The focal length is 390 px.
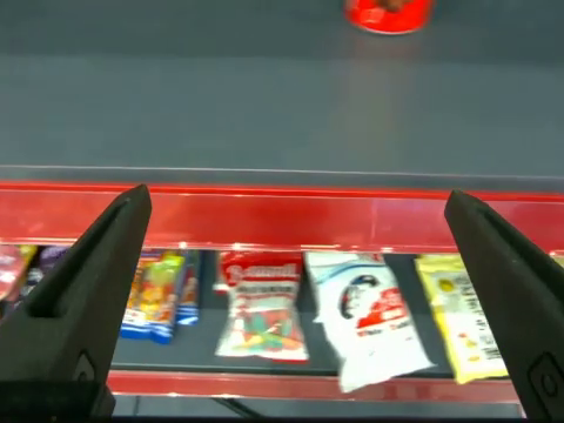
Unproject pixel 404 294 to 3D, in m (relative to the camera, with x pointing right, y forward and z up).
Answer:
(0.163, 0.519, -0.111)

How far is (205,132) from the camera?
20.5 cm

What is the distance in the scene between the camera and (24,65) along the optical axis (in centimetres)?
24.4

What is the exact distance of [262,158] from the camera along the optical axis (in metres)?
0.19

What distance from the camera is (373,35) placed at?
0.27m

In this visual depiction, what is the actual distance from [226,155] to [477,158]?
12.4 centimetres

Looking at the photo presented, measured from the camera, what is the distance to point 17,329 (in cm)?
7.3

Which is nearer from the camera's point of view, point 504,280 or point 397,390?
point 504,280

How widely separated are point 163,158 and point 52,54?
0.440 ft

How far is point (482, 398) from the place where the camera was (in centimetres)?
46.5

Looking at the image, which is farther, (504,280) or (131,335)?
(131,335)

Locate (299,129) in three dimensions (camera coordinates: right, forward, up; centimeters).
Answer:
(0.9, 20.5, 4.3)

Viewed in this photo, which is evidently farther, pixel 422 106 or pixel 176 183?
pixel 422 106

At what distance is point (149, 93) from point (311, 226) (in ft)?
0.41

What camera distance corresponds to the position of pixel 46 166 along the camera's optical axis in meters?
0.19

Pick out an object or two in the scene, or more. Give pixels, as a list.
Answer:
- red can (388, 12)

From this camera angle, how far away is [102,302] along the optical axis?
0.09 m

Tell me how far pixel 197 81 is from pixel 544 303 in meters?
0.21
